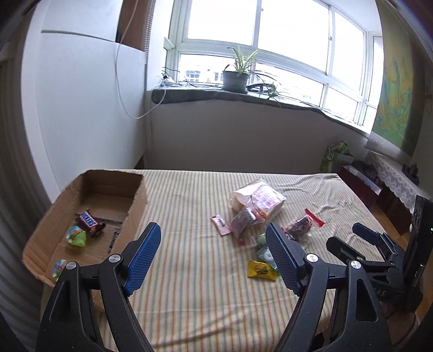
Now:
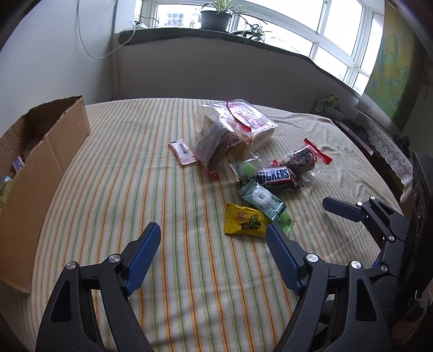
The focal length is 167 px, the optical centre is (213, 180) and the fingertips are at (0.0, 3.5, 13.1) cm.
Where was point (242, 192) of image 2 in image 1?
[258, 253]
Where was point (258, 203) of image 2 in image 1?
[267, 259]
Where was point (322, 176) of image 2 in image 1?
[318, 234]
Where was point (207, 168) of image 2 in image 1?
[237, 238]
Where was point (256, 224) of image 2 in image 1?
[265, 271]
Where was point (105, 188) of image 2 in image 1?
[173, 249]
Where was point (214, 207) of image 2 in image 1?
[242, 262]
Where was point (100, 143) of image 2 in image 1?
[159, 212]
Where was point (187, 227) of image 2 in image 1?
[226, 273]
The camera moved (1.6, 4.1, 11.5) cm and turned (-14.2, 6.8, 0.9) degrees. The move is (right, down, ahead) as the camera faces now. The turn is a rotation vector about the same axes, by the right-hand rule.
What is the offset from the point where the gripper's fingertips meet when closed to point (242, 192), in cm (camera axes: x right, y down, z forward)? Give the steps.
In image 1: (258, 253)
Lens distortion: too large to triangulate
Depth by eye ≈ 15.6 cm
Right of the camera = (x - centre x) * depth / focal length = (242 - 213) * 15.6 / 167 = 2.7 cm
Down from the camera = (y - centre y) * depth / focal length = (192 - 180) * 15.6 / 167 = 1.1 cm
From the fingertips = (right, down, depth) - fingertips = (2.7, 1.1, 15.6) - (0.0, 3.5, 13.1) = (2.7, -2.4, 2.5) cm
Between the fingers? no
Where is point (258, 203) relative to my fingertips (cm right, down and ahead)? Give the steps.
In image 1: (267, 259)
Lens distortion: too large to triangulate
Depth by eye ≈ 14.7 cm
Right of the camera = (x - centre x) * depth / focal length = (258 - 213) * 14.7 / 167 = 4.0 cm
Down from the camera = (y - centre y) * depth / focal length = (203 - 180) * 14.7 / 167 = 2.0 cm
From the fingertips = (right, down, depth) - fingertips = (4.0, 2.0, 14.7) - (0.0, 3.5, 13.1) = (4.0, -1.5, 1.6) cm
Between the fingers? no
